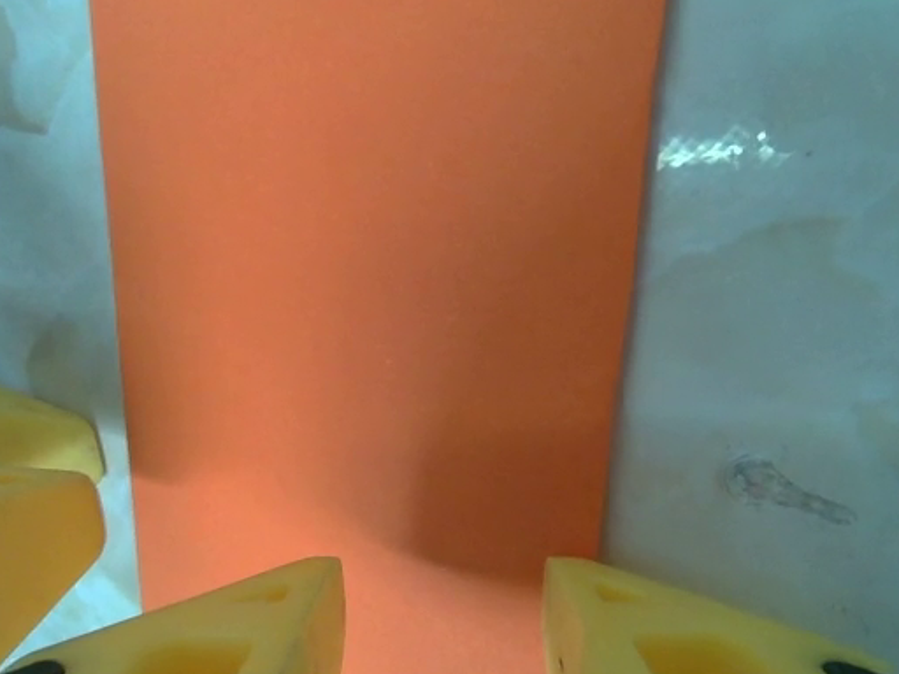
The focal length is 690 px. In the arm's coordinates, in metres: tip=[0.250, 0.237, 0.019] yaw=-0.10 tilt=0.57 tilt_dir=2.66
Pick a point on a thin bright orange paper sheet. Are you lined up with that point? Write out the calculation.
Thin bright orange paper sheet: at (376, 106)
Spot straight below the gripper: (489, 544)
Error right in the picture: about -0.017 m
Error up in the picture: about 0.064 m
Picture right, in the arm's axes = (cos(yaw), sin(yaw)) = (cos(-0.10), sin(-0.10)) = (0.995, -0.100)
Picture up, in the arm's axes = (-sin(yaw), cos(yaw)) = (0.100, 0.995)
Move = error right * picture right + error up * picture up = -0.017 * (0.995, -0.100) + 0.064 * (0.100, 0.995) = (-0.011, 0.065) m
Goal = tip + move = (0.250, 0.237) + (-0.011, 0.065) = (0.239, 0.302) m
Length of the move = sqrt((-0.011)^2 + 0.065^2) = 0.066 m
Lined up (within 0.02 m)? 0.066 >= 0.02, so no
